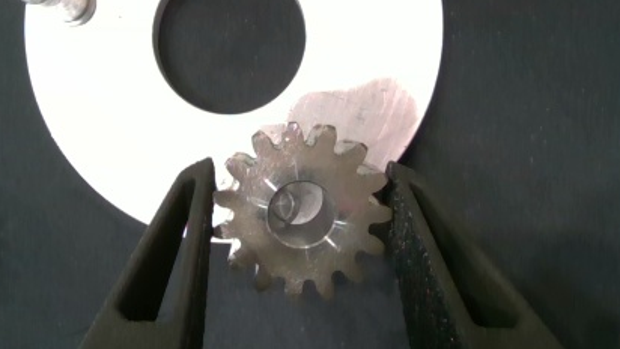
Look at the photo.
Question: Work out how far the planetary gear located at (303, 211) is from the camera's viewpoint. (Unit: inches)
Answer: 4.6 inches

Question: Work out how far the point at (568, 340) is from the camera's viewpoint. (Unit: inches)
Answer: 7.1 inches

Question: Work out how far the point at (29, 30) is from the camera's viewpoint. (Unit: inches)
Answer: 5.9 inches

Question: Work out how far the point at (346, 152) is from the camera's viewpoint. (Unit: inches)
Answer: 4.5 inches

